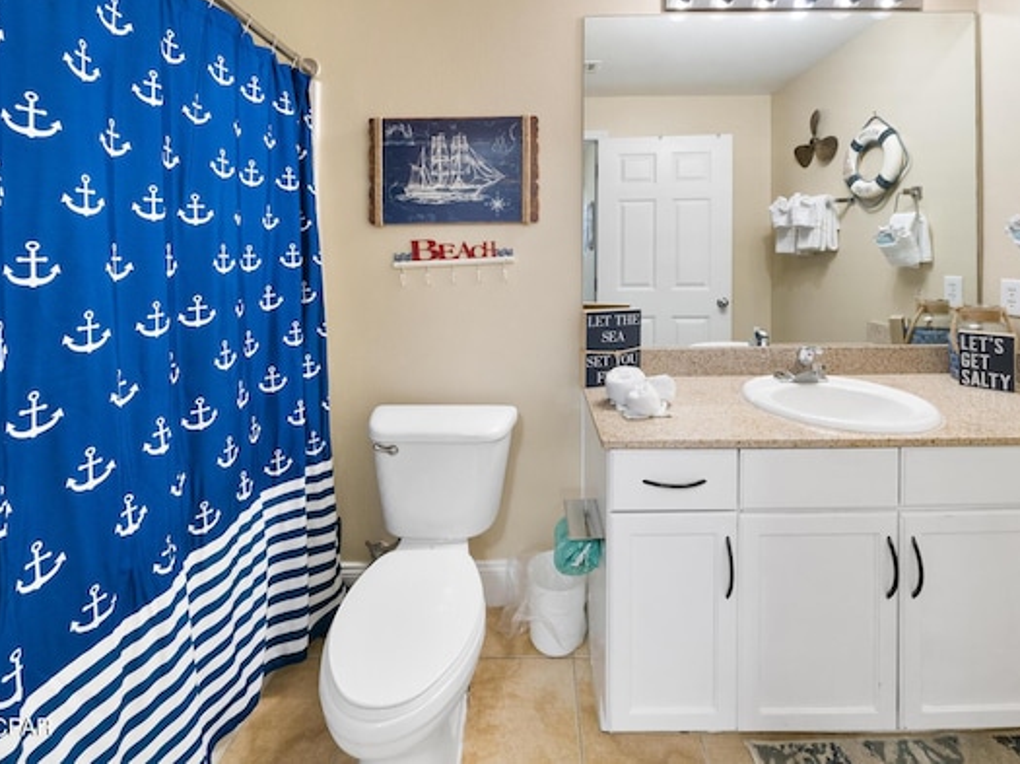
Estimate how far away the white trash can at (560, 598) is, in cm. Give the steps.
Opposite edges: (553, 551), (553, 658)
True span ≈ 35.1 cm
Span in the image = 658 - 551 = 107 px
Focal length ≈ 580 px
Distance from the camera = focal length × true span / span in the image = 580 × 35.1 / 107 = 190.3 cm
